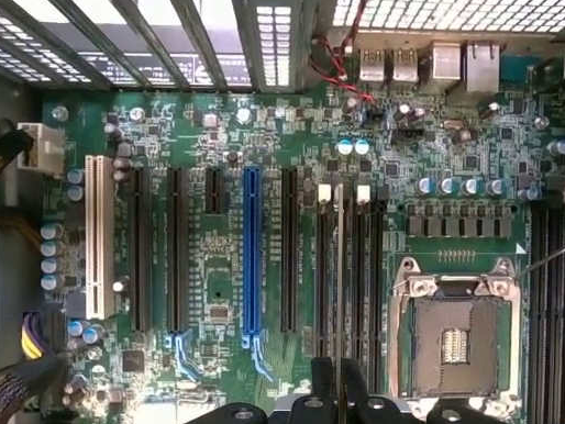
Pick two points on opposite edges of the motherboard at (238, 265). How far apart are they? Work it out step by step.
True size ~ 28.2 cm
Edges: (42, 281), (550, 240)
Size in pixels = sqrt((550 - 42)**2 + (281 - 240)**2) = 510 px
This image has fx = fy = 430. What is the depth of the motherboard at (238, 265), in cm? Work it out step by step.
Distance = focal length * true size / size in pixels = 430 * 28.2 / 510 = 23.8 cm
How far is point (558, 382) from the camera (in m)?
0.252
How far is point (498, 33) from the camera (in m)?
0.207
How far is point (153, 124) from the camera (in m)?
0.238
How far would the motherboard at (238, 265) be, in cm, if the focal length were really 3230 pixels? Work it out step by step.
Distance = focal length * true size / size in pixels = 3230 * 28.2 / 510 = 178.6 cm
